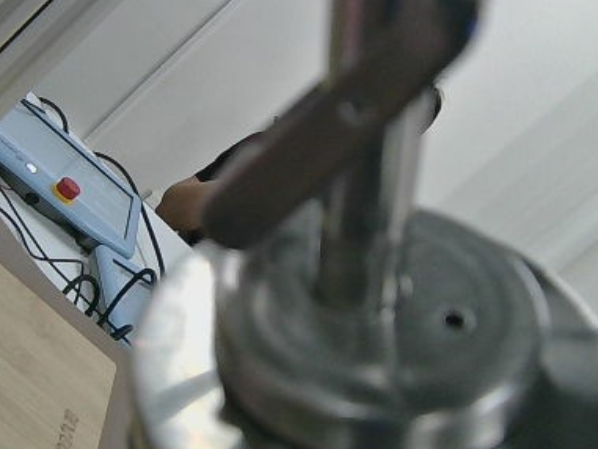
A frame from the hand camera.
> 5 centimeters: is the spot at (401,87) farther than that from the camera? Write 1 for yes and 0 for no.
1
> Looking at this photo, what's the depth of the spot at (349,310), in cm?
Estimated at 14.2 centimeters.
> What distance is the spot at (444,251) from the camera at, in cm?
Maybe 15.7 centimeters.
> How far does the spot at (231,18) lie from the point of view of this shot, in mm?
The spot at (231,18) sits about 2364 millimeters away.
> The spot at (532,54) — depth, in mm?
Roughly 2441 millimeters.
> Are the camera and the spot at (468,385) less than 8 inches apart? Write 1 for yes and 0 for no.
1
